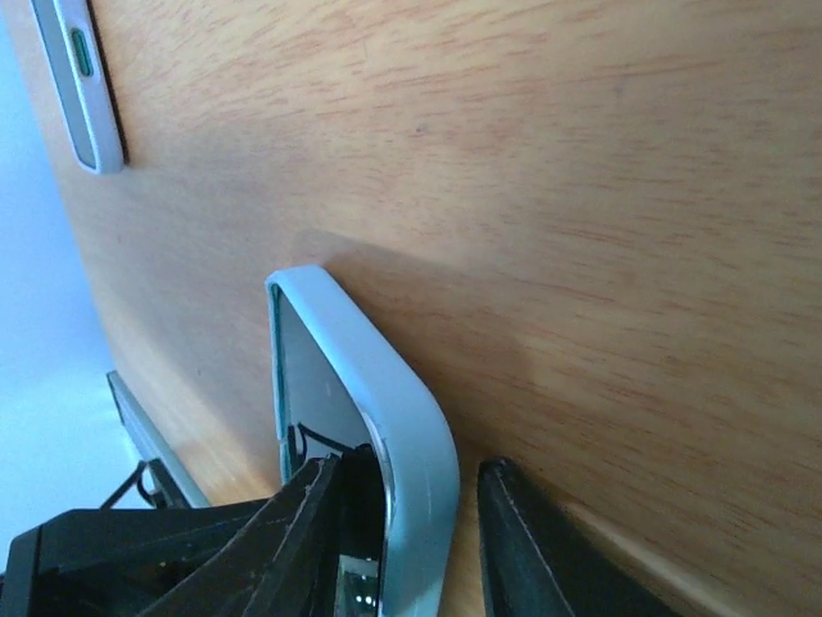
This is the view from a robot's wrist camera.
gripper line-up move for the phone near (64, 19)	15 centimeters to the left; 9 centimeters up
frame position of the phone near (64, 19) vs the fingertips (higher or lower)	higher
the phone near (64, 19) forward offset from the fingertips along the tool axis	17 centimeters
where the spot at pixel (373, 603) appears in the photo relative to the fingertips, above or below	below
